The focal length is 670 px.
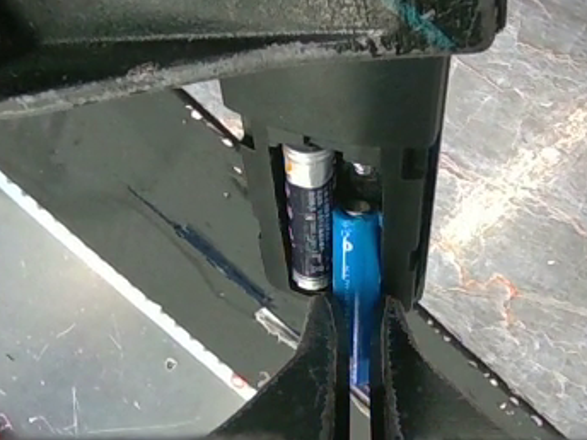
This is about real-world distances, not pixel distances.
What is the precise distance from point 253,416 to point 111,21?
59 millimetres

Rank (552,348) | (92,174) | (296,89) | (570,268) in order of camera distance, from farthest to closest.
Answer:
(92,174) → (552,348) → (570,268) → (296,89)

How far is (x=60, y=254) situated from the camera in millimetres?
394

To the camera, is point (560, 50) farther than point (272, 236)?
Yes

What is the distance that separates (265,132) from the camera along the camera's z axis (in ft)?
0.384

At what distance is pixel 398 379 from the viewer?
0.095 meters

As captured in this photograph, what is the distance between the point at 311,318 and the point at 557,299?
192 mm

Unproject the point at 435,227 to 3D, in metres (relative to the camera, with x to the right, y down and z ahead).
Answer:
(0.063, 0.003, 0.291)

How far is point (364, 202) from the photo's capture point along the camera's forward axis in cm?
13.0

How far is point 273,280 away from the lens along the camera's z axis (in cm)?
14.9

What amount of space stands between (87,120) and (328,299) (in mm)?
236

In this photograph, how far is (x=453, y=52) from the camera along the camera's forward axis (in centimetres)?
8.4

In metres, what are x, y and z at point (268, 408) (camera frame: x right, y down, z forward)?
(-0.003, 0.024, 0.086)

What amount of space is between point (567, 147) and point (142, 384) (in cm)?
29.1

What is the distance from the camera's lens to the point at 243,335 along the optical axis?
366mm

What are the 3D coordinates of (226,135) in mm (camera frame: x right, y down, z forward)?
(-30, -39, 315)

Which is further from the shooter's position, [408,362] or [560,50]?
[560,50]

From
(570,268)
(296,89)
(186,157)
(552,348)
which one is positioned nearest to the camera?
(296,89)

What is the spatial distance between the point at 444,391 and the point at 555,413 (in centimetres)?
25.6

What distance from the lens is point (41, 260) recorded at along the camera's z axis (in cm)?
40.2

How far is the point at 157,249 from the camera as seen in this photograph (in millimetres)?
361

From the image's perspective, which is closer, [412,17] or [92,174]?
[412,17]

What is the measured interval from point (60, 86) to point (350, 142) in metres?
0.044
